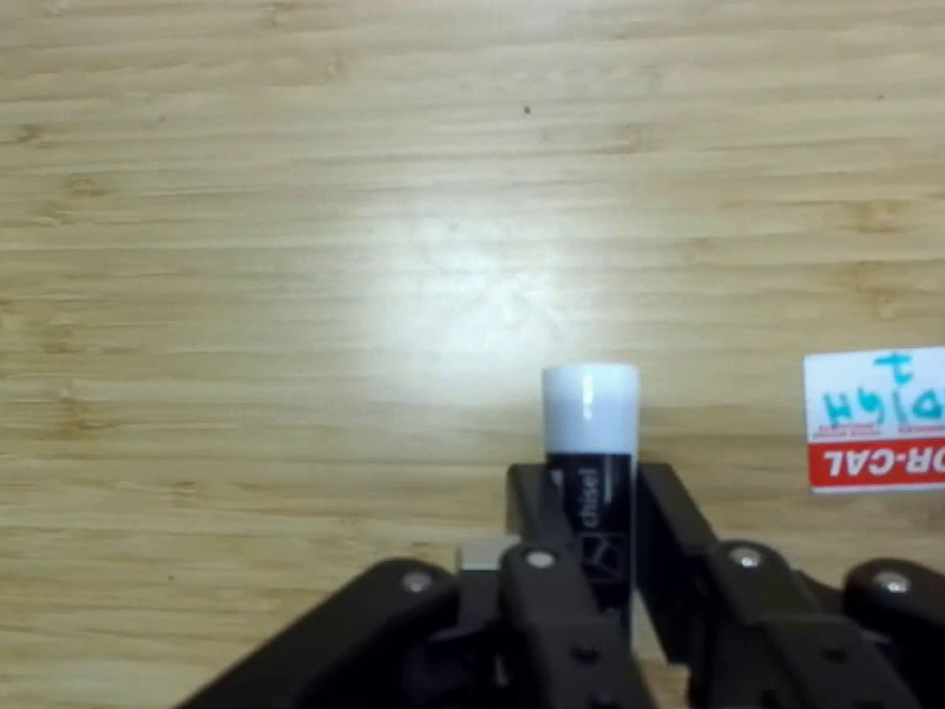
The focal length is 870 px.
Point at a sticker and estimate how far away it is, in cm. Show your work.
Location: (910, 407)
Endpoints: (906, 349), (913, 489)
Apparent size = sqrt((913 - 906)^2 + (489 - 349)^2) = 140 px
Physical size ≈ 3.7 cm
Depth = focal length * physical size / apparent size = 870 * 3.7 / 140 = 23.0 cm
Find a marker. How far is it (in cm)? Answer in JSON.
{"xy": [590, 393], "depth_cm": 16.9}
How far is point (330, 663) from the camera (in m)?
0.102
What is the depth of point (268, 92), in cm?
25.0
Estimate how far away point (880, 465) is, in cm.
23.1
